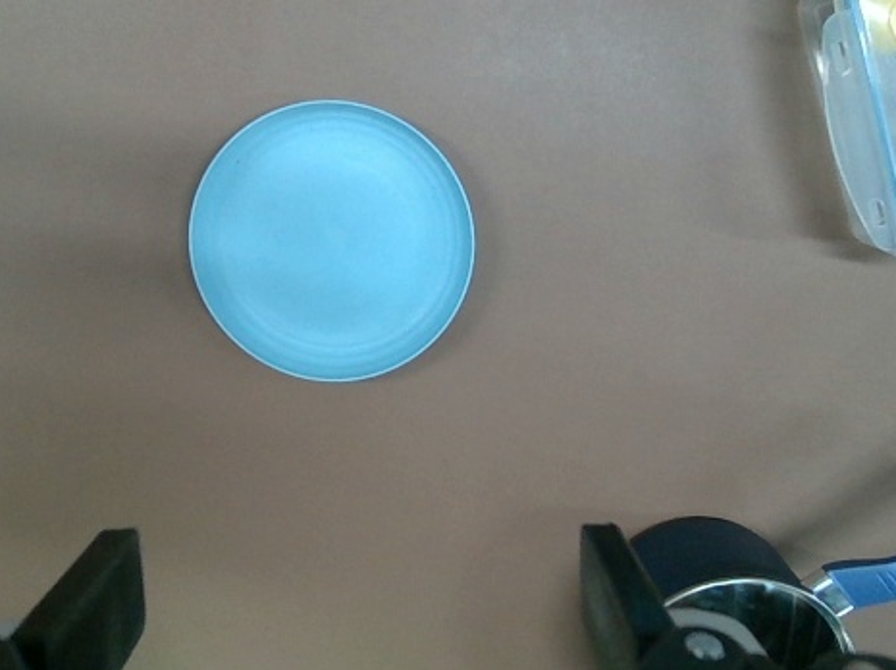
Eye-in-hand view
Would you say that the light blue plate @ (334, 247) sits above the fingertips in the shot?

yes

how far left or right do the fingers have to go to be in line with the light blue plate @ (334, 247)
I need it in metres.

left 0.043

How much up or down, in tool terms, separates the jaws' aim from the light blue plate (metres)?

up 0.028

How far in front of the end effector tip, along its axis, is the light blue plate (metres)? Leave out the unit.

0.383

